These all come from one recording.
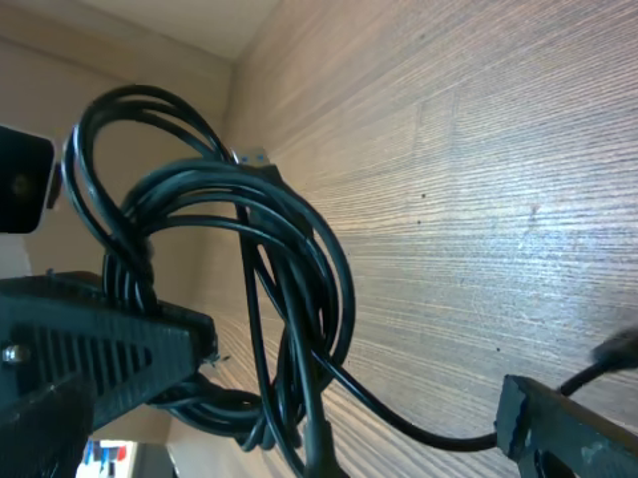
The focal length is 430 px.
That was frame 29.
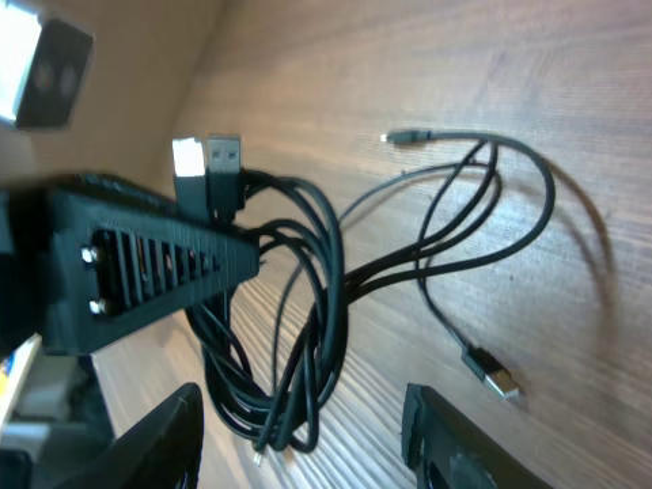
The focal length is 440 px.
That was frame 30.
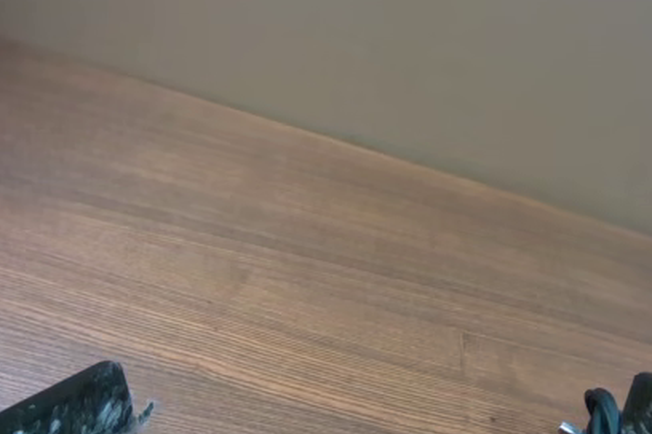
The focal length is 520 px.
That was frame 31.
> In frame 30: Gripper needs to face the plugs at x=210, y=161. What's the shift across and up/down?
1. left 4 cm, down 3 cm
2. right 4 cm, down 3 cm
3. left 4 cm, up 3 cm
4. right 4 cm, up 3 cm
3
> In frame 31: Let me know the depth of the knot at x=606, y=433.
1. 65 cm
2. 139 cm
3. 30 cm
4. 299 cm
3
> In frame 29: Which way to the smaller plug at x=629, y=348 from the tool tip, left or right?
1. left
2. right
2
